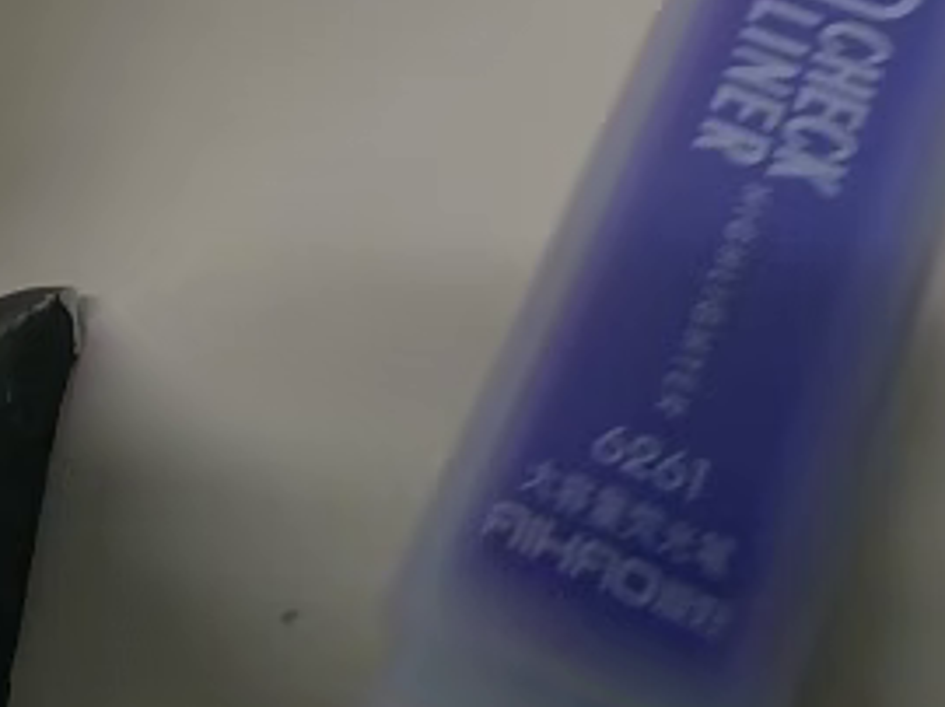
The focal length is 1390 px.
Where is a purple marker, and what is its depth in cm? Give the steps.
Position in the image: (771, 288)
Opposite edges: (605, 125), (937, 247)
Size in the image = √((937 - 605)² + (247 - 125)²) = 354 px
Real size ≈ 2.4 cm
Distance = focal length × real size / size in the image = 1390 × 2.4 / 354 = 9.4 cm
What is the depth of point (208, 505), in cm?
9.5
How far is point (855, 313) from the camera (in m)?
0.087
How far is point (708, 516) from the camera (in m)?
0.080
